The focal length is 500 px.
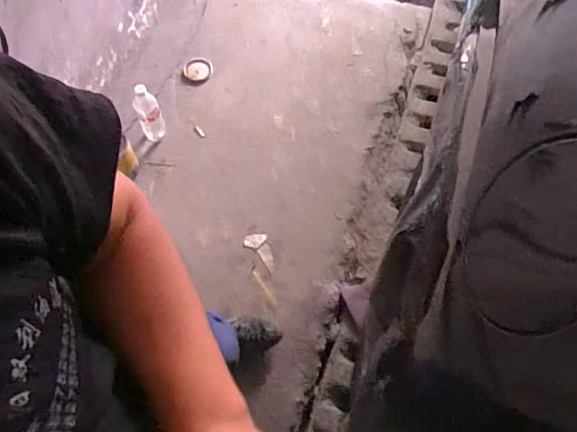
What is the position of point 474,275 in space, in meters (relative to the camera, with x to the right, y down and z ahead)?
(0.218, 0.070, 0.591)

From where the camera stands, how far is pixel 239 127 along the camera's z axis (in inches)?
65.43

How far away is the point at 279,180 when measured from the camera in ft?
5.103

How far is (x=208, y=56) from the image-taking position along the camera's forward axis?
174.2cm

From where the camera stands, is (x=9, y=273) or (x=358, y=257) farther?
(x=358, y=257)

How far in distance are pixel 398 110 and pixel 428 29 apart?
1.349 ft

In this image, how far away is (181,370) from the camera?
37.4cm

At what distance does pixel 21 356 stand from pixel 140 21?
1682 millimetres

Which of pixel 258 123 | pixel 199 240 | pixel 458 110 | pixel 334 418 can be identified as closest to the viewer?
pixel 458 110

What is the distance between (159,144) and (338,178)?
0.579 m

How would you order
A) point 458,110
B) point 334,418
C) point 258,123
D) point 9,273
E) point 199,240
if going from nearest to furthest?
point 9,273, point 458,110, point 334,418, point 199,240, point 258,123

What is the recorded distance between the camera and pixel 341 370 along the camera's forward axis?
4.545 feet

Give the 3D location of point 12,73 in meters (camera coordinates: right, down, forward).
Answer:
(-0.160, -0.082, 0.292)

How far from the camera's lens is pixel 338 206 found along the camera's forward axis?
61.19 inches

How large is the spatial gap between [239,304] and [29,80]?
3.583 ft

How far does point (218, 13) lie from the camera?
1.806m

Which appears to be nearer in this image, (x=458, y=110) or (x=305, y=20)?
(x=458, y=110)

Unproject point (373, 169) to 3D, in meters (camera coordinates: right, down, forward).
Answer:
(0.277, -0.153, 1.647)

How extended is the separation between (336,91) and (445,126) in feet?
3.342

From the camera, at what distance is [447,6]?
1952 millimetres

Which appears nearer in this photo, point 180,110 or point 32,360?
point 32,360

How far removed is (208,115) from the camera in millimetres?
1678

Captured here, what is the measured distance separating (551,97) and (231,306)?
957 mm
